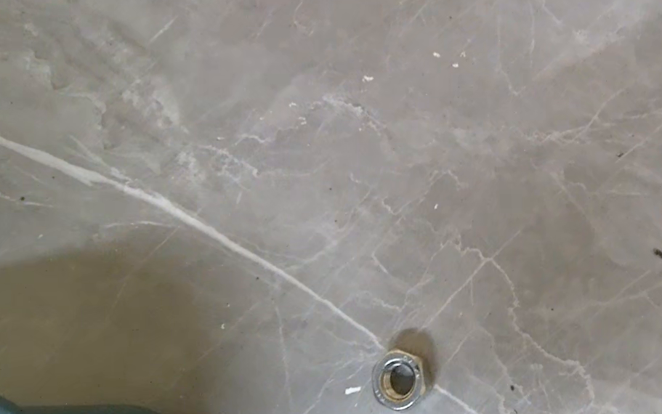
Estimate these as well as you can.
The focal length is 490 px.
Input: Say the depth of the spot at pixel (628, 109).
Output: 16.3 cm.
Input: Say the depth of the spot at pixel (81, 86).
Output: 27.9 cm.
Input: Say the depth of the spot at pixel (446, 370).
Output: 17.0 cm.
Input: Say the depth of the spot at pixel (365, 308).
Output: 19.0 cm.
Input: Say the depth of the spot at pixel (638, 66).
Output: 16.5 cm.
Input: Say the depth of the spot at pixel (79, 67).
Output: 28.2 cm.
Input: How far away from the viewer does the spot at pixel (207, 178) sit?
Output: 23.7 cm.
